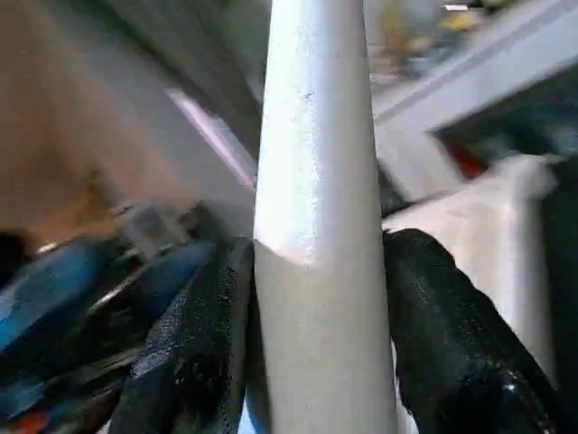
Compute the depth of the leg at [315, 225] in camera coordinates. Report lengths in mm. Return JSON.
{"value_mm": 90}
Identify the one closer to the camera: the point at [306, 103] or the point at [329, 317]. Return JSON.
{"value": "point at [329, 317]"}
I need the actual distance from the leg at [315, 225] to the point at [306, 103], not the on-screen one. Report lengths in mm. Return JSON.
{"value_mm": 39}
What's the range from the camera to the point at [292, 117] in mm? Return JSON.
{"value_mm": 104}
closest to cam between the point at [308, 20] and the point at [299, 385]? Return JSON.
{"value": "point at [299, 385]"}
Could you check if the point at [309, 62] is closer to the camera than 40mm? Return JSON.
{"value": false}
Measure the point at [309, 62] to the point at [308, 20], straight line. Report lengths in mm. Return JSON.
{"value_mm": 18}
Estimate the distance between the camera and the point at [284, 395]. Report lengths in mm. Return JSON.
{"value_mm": 78}
